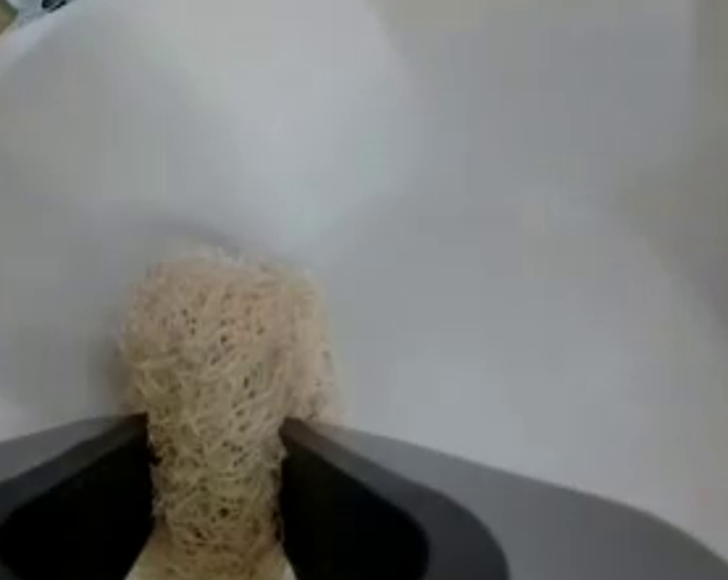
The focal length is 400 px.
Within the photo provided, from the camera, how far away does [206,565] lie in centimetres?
9.0

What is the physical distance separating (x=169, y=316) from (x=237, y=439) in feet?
0.111

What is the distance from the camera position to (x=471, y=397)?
0.450 ft

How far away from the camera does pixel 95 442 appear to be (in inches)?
2.81

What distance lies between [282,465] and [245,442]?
0.012 m

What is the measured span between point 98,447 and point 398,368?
9.5 centimetres

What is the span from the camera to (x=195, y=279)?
9.2cm

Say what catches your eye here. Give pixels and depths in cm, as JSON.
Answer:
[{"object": "scrubber", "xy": [224, 355], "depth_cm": 8.9}, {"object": "pan", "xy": [571, 224], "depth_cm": 15.0}]

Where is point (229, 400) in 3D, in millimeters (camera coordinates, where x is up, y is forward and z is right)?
(-26, 86, -29)

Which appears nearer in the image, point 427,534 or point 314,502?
point 427,534

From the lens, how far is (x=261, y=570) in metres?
0.094

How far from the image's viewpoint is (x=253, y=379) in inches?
3.52

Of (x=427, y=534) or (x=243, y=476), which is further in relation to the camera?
(x=243, y=476)

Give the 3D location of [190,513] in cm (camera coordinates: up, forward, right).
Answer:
(-5.5, 8.4, -3.7)

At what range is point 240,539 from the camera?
8.7 cm

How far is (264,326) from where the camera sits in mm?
93

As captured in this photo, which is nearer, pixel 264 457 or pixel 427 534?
pixel 427 534
